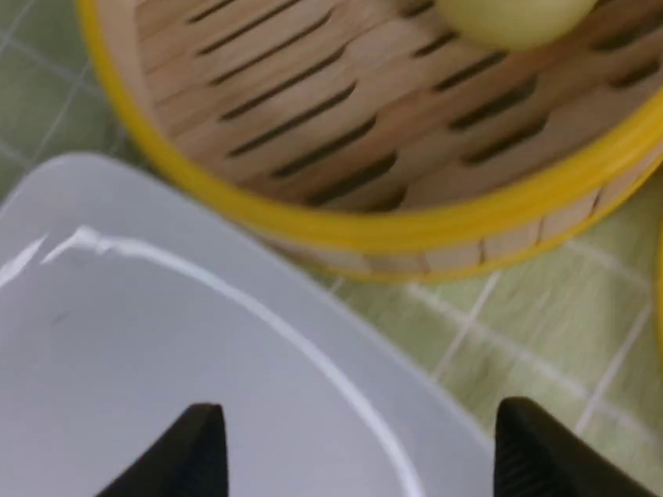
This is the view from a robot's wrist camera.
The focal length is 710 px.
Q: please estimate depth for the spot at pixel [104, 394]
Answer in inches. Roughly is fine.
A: Approximately 11 inches.
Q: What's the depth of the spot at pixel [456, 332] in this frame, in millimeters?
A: Approximately 258 millimeters.
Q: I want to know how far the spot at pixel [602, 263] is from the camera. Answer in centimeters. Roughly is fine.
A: Approximately 26 centimeters.
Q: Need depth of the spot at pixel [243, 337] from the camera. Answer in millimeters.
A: Approximately 269 millimeters.
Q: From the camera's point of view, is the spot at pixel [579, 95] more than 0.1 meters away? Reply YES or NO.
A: YES.
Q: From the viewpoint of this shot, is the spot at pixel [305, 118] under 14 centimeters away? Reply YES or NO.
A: NO.
